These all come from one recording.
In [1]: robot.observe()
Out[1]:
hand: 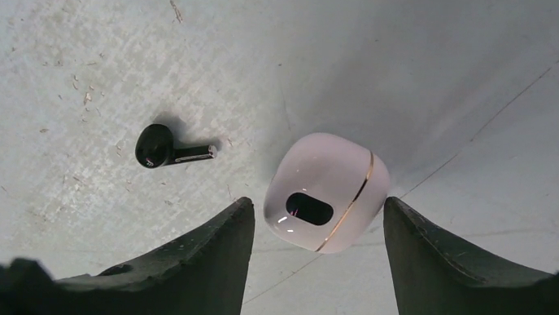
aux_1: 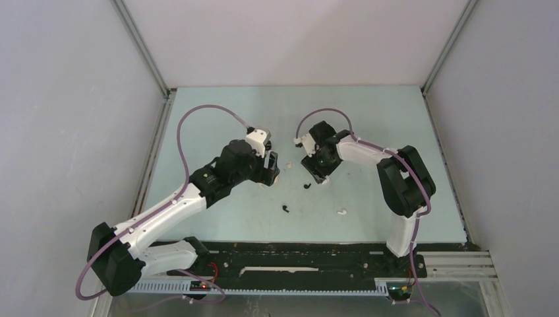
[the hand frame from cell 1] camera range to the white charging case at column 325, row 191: 5.1 in
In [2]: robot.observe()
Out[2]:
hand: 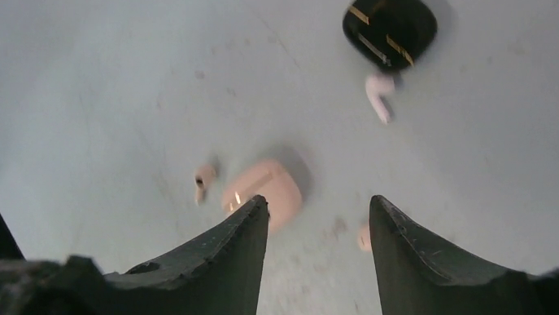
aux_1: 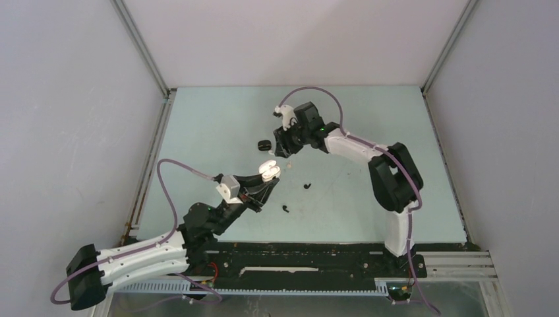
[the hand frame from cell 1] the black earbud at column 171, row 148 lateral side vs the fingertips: left
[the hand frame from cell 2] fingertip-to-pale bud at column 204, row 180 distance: 5.1 in
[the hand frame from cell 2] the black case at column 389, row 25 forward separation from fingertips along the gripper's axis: 4.2 in
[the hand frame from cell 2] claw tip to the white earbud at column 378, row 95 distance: 4.1 in
